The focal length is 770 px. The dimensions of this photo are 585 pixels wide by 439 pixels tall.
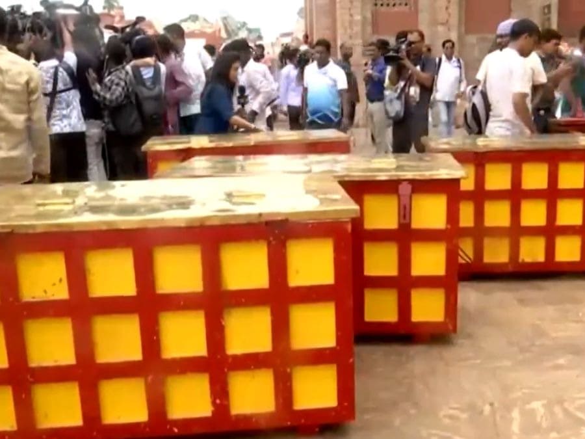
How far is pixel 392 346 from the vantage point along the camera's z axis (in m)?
3.48

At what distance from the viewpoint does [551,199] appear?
4.28 m

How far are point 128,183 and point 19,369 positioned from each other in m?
0.92

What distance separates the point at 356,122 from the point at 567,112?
389 cm

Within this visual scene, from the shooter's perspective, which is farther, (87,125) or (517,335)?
(87,125)

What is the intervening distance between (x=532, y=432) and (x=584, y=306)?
1.49 m

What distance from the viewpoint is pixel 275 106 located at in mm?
8126

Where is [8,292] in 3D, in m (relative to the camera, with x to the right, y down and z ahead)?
(-0.88, 0.23, 2.33)

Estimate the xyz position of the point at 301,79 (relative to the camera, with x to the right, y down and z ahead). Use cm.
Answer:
(10, -145, 795)

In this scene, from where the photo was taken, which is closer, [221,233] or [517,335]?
[221,233]

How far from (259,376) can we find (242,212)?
1.83 feet

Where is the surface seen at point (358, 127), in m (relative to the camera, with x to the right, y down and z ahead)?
(0.89, -1.25, 10.41)

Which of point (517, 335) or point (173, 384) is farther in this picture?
point (517, 335)

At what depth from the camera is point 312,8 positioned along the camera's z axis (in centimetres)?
1118

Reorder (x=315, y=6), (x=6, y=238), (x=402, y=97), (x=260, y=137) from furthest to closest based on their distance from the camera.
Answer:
1. (x=315, y=6)
2. (x=402, y=97)
3. (x=260, y=137)
4. (x=6, y=238)

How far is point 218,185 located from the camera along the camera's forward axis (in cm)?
292

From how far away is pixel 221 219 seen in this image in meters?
2.35

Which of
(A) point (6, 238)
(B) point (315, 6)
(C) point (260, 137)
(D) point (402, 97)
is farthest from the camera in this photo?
(B) point (315, 6)

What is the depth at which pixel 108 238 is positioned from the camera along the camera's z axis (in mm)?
2328

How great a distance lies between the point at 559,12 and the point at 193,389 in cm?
1444

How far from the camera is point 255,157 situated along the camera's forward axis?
406 centimetres

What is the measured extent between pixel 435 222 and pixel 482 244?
112 centimetres

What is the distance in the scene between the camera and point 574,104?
670 cm
